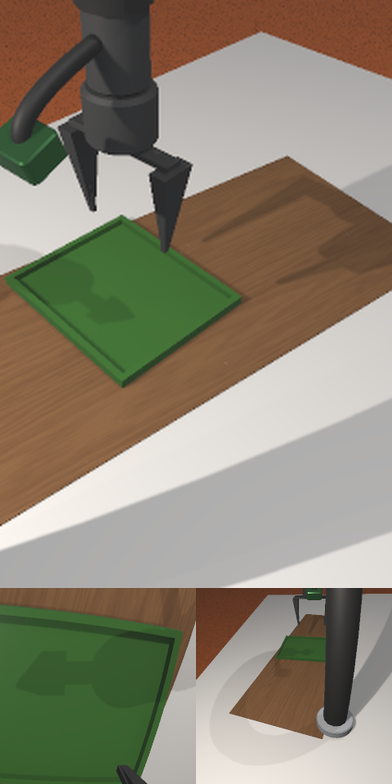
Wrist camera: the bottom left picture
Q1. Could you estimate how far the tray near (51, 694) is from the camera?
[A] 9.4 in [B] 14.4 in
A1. A

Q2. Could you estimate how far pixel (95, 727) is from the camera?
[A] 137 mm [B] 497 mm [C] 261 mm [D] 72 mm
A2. C

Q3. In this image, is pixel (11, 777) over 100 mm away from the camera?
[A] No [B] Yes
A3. B

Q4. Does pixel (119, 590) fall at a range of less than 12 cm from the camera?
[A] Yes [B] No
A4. B

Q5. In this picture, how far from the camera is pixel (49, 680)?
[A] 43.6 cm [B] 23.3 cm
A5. B

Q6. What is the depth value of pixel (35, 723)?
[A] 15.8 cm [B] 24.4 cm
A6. B

